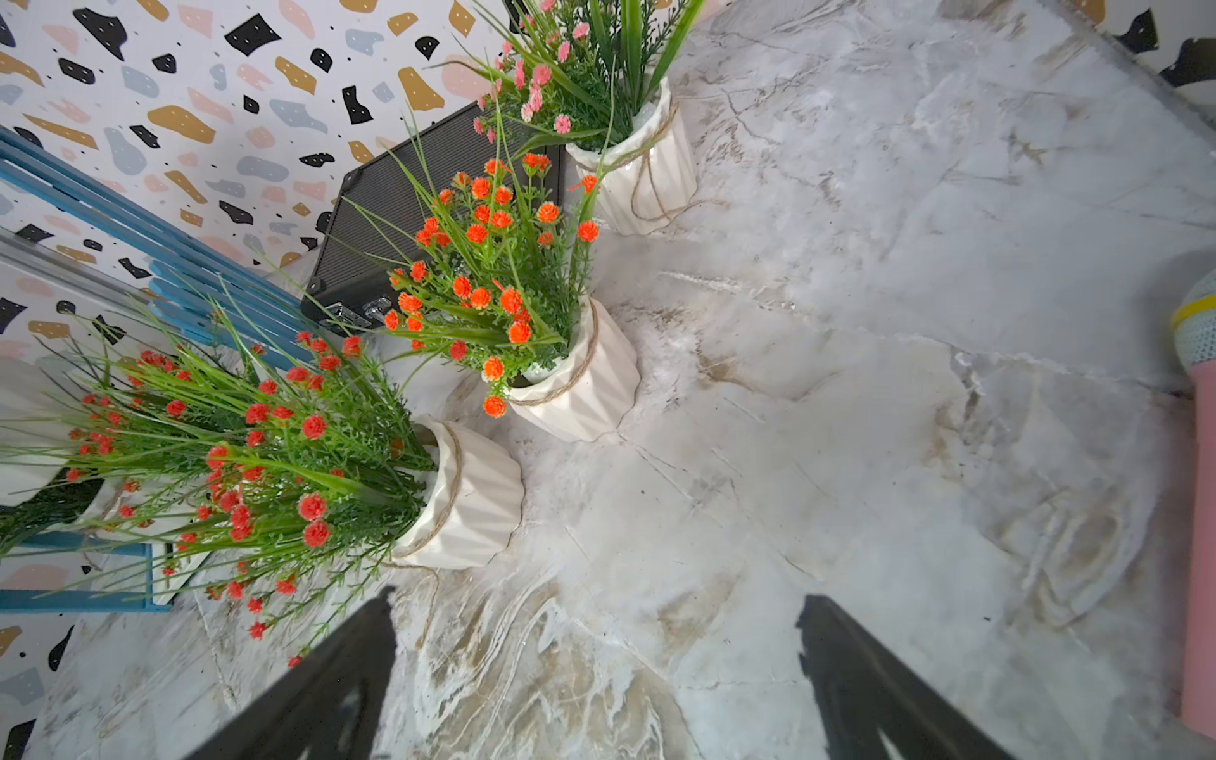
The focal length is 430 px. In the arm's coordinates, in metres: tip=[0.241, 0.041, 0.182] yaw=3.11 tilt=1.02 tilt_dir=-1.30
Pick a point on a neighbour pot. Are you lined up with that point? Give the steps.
Neighbour pot: at (648, 188)
Where the gripper would land if lowered straight down: (739, 620)
Error right in the image ≈ -0.022 m
Error up in the image ≈ 0.273 m
Image right, in the arm's axes = (cos(yaw), sin(yaw)) = (cos(3.11), sin(3.11)) = (-1.000, 0.032)
Image up, in the arm's axes = (-sin(yaw), cos(yaw)) = (-0.032, -1.000)
Move = error right × image right + error up × image up = -0.022 × (-1.000, 0.032) + 0.273 × (-0.032, -1.000) = (0.013, -0.274) m
Goal = tip + move = (0.241, 0.041) + (0.013, -0.274) = (0.254, -0.233) m
Length of the move = √(0.013² + (-0.274)²) = 0.274 m
Lined up (within 0.02 m)? 0.274 ≥ 0.02, so no
